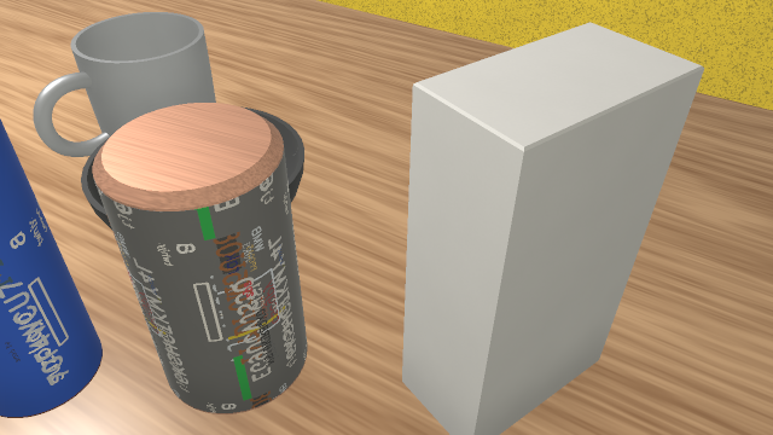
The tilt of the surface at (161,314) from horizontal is 90°.
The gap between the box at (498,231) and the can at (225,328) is 0.05 m.
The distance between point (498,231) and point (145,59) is 0.28 m.
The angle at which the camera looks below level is 39°.
